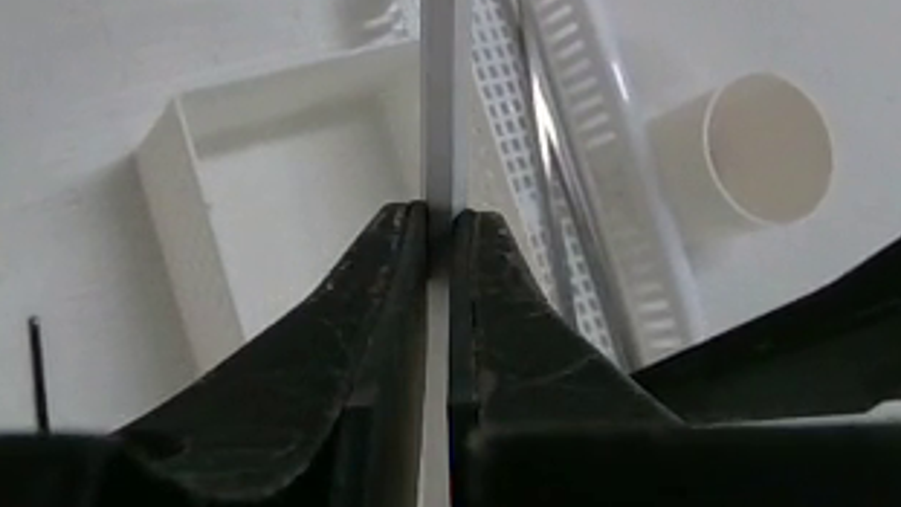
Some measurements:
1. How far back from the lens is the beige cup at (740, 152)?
It's roughly 23.6 inches from the lens.
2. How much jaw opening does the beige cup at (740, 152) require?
Probably around 3.4 inches.
